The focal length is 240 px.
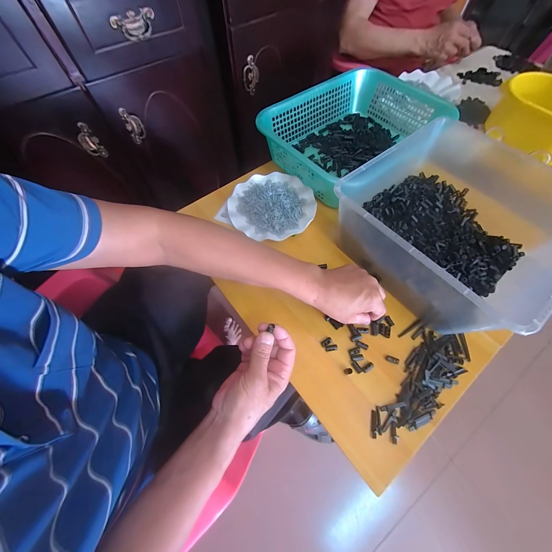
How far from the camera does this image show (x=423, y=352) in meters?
0.379

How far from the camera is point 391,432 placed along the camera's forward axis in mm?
330

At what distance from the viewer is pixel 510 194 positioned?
60.7 cm

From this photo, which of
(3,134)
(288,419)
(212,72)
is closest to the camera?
(3,134)

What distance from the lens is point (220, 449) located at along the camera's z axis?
26.3cm

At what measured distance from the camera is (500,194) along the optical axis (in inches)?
24.58

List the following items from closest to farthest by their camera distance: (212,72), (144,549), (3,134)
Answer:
1. (144,549)
2. (3,134)
3. (212,72)

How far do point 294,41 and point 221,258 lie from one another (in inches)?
28.42

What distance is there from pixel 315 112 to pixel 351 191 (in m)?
0.325

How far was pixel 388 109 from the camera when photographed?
0.637 m

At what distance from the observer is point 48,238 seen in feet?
0.728

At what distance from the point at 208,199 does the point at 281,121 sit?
0.252 metres

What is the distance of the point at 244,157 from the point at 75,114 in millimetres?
464

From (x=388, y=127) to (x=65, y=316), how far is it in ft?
2.635

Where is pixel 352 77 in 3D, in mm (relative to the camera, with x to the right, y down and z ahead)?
(195, -507, 608)

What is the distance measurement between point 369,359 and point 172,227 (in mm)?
349

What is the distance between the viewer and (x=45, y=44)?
45.1cm

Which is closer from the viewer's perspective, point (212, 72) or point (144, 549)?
point (144, 549)

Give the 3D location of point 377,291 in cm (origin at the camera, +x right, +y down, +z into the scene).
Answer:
(14.3, 2.2, 33.5)

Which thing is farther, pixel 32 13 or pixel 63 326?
pixel 32 13

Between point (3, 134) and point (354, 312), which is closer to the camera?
point (354, 312)

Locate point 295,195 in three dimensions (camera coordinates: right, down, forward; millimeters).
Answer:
(44, -177, 524)

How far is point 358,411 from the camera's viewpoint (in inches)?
13.62
